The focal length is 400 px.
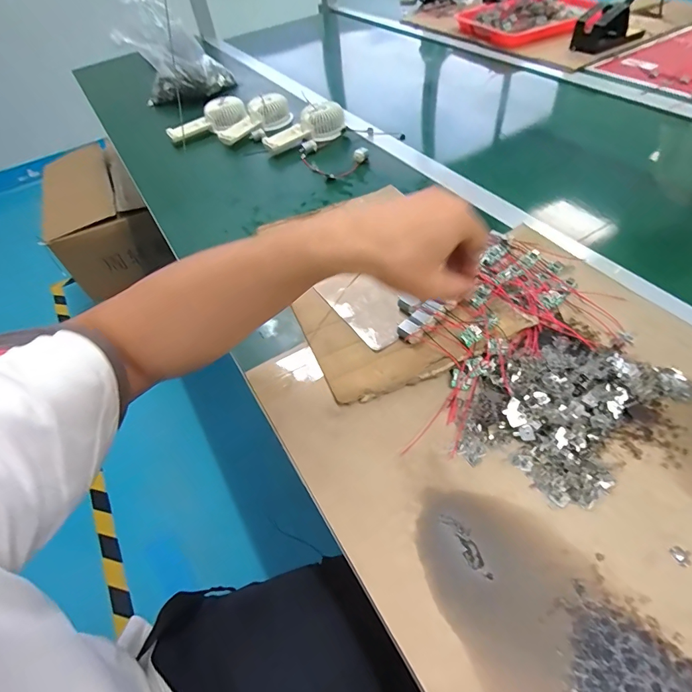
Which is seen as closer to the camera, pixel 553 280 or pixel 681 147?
pixel 553 280

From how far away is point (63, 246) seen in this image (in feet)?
4.095

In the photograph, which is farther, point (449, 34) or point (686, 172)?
point (686, 172)

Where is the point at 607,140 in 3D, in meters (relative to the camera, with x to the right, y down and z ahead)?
(0.851, -0.668, 1.315)

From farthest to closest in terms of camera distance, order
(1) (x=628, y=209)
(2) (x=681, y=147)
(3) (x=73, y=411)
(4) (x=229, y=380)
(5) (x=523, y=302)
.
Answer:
(1) (x=628, y=209)
(2) (x=681, y=147)
(4) (x=229, y=380)
(5) (x=523, y=302)
(3) (x=73, y=411)

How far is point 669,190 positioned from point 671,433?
1.317m

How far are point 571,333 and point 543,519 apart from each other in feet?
0.649

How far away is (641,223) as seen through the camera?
4.448ft

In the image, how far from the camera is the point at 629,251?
1399mm

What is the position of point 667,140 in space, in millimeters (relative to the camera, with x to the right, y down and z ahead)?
(985, -629, 1240)

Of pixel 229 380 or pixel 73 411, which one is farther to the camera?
pixel 229 380

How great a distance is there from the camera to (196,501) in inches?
43.16

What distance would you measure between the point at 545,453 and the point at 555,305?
0.179m

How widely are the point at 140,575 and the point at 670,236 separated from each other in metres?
1.864

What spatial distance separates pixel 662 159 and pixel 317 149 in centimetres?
119.0

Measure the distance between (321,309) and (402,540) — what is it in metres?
0.253

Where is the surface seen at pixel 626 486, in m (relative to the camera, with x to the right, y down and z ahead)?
(0.225, 0.113, 0.325)

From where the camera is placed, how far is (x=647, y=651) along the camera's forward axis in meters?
0.261

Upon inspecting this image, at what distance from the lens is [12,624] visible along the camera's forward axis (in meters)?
0.194

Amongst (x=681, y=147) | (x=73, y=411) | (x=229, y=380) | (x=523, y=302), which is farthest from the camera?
(x=681, y=147)

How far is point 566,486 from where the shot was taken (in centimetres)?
32.5

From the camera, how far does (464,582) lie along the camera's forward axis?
296 millimetres

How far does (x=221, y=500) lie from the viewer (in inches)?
43.20
